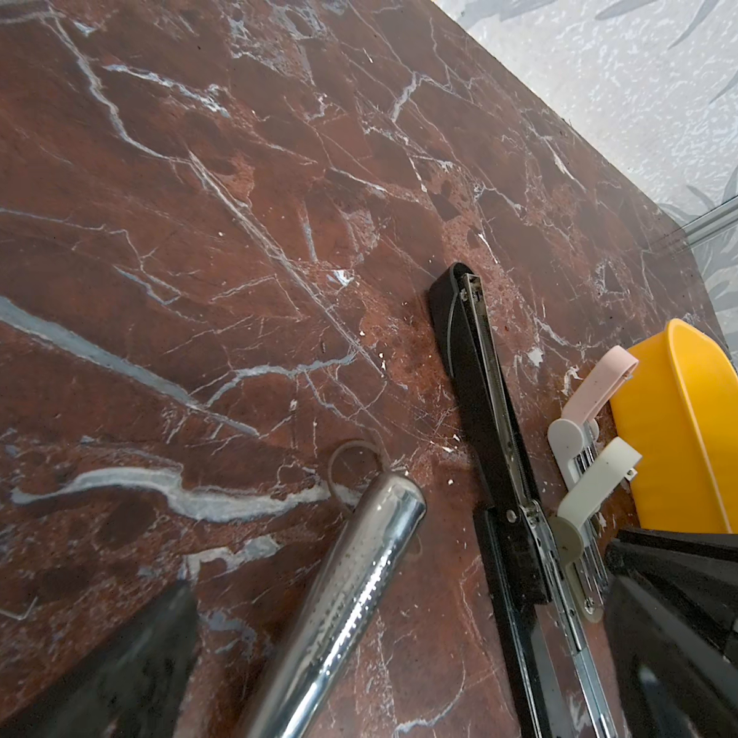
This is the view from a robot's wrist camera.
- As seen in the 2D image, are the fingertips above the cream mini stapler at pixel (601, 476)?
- no
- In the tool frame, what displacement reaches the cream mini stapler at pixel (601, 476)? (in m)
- right by 0.114 m; down by 0.066 m; forward by 0.117 m
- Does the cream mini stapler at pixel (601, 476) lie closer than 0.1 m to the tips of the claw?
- no
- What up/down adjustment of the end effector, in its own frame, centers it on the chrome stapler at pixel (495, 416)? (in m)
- down by 0.042 m
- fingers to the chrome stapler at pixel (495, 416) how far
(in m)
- 0.155 m
